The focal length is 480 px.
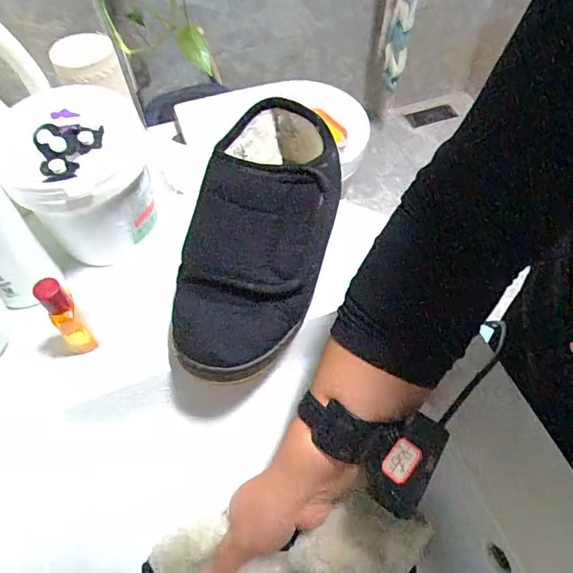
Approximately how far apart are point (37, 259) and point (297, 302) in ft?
0.808

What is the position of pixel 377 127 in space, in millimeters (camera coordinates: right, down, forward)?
(323, -568, 1709)

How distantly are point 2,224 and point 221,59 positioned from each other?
46.87 inches

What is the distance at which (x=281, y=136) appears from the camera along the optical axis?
477 mm

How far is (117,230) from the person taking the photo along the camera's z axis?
0.480 m

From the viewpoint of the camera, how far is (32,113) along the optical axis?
0.475m

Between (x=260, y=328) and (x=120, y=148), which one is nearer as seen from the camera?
(x=260, y=328)

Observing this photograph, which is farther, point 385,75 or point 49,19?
point 385,75

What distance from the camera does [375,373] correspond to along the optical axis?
1.121 feet

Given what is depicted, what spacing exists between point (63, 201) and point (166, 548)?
0.981ft

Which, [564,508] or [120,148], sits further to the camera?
[120,148]

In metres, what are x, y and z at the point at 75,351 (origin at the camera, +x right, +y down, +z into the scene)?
(-0.193, 0.060, 0.439)

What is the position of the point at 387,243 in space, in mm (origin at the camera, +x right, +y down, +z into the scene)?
(78, -33, 372)

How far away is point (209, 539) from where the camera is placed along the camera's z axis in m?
0.403

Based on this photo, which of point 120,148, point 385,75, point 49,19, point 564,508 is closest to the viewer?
point 564,508

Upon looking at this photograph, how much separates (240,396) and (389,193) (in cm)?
137.7

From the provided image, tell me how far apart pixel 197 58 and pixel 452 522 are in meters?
0.600

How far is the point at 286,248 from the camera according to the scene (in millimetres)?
403

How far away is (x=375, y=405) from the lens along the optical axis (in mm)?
345

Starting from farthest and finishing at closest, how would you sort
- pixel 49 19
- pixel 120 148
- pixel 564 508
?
pixel 120 148 → pixel 49 19 → pixel 564 508

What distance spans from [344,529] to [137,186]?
34.6 centimetres

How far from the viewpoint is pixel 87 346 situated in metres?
0.433

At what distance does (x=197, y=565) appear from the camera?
0.391 metres
